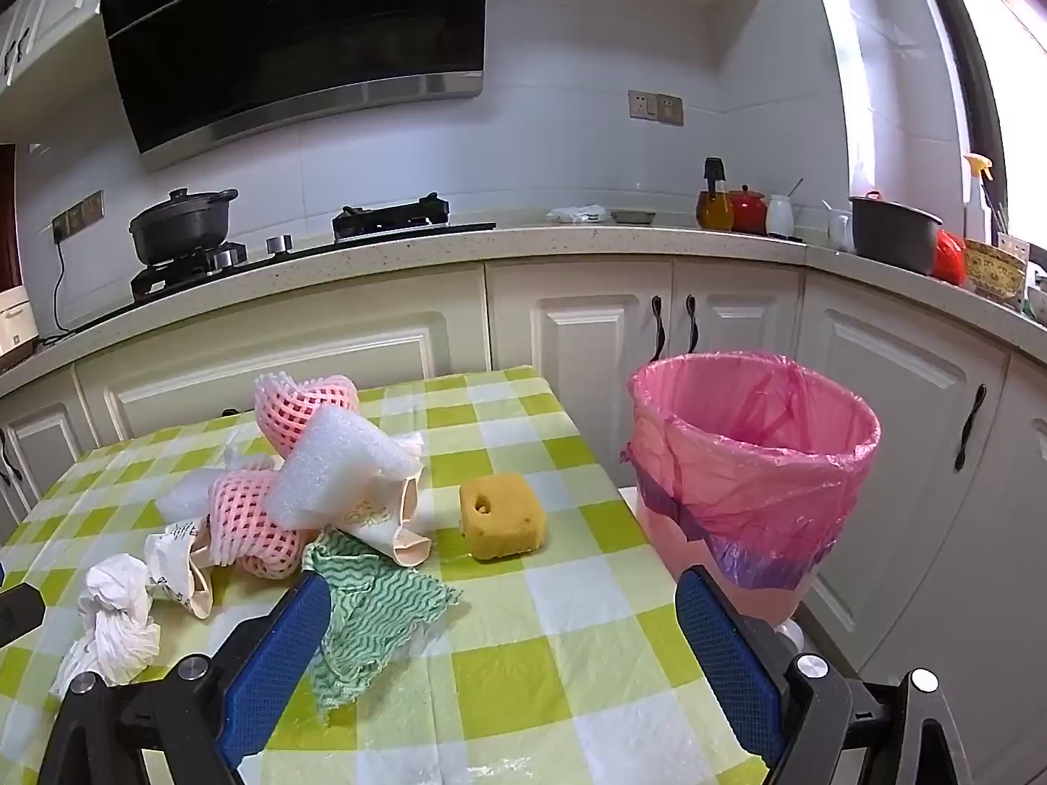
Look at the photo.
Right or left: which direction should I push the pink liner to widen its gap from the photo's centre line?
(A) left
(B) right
(B) right
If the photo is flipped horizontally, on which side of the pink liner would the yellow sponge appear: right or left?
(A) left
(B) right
(B) right
